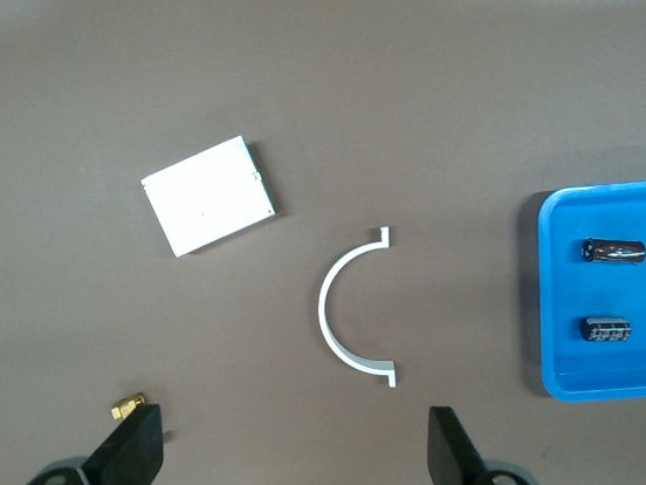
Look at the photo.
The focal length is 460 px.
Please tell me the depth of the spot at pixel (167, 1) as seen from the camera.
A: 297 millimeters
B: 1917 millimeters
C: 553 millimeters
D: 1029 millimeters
C
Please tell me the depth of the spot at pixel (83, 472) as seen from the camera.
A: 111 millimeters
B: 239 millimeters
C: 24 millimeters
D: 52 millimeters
A
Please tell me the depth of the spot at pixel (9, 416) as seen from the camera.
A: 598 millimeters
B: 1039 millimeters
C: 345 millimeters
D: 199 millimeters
A
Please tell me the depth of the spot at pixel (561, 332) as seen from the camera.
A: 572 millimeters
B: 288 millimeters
A
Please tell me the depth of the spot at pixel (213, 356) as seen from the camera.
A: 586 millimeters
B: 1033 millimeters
A
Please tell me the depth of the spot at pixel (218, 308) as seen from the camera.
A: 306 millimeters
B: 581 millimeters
B
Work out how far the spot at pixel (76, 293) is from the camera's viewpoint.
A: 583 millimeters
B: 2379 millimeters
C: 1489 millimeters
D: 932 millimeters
A
